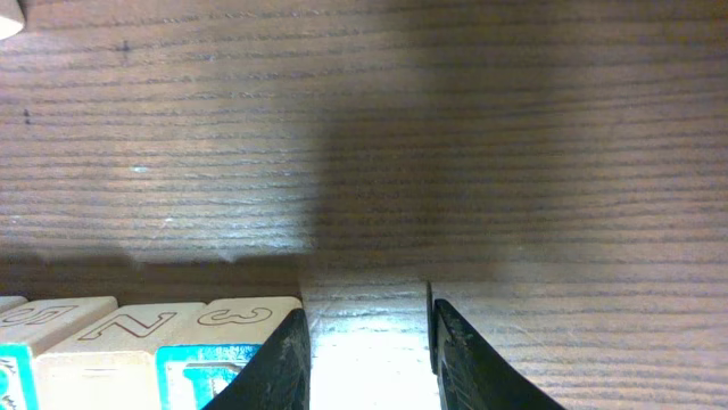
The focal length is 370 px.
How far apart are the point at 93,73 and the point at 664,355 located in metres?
0.192

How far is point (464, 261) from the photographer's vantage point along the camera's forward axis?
110mm

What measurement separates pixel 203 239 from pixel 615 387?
0.444ft

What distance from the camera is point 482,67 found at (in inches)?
4.08

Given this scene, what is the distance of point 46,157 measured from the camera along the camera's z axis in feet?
0.370

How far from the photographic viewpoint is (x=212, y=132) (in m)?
0.109

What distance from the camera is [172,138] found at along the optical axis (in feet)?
0.362

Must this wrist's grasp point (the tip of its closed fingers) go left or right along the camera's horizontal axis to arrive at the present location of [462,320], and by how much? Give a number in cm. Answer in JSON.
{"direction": "right", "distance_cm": 2.3}

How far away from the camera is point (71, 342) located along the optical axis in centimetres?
9.3

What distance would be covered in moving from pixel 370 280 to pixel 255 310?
0.034 m

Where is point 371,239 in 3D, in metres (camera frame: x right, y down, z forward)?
(0.003, 0.011, 0.111)

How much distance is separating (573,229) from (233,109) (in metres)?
0.106

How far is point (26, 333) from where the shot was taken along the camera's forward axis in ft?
0.306

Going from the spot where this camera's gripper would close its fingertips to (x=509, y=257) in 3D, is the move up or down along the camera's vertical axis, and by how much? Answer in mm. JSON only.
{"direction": "up", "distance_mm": 18}

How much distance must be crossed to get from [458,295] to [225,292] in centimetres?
7.2

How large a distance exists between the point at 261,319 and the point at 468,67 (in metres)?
0.090

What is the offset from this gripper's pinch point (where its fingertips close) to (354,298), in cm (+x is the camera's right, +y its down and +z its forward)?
(-0.2, -0.5, 1.9)

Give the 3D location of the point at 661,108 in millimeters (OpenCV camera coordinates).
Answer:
(85, -26, 103)

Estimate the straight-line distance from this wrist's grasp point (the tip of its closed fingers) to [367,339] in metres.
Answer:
0.022

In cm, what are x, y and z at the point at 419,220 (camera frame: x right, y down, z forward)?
(1.7, 0.5, 11.0)

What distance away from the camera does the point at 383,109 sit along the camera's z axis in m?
0.106

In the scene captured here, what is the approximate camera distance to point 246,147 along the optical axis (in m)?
0.109
